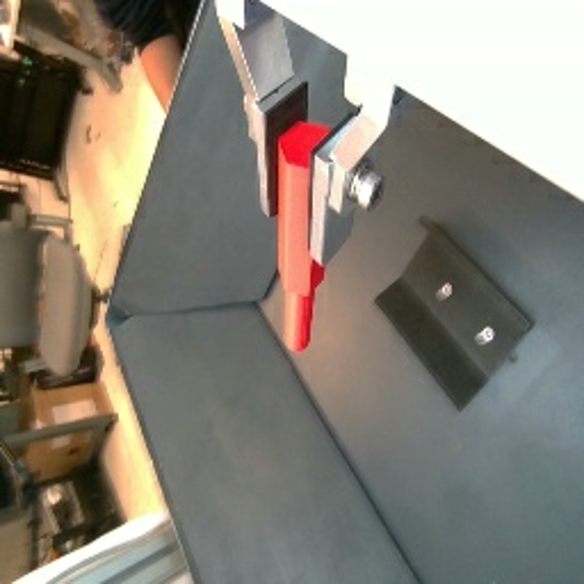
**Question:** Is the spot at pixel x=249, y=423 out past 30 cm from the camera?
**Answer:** Yes.

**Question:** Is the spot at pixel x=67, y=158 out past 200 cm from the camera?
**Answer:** Yes.

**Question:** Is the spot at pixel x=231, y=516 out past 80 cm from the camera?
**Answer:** No.

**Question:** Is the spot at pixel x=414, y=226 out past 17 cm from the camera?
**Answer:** Yes.

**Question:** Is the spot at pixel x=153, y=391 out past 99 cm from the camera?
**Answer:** No.

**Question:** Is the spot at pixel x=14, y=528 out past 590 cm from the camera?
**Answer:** No.

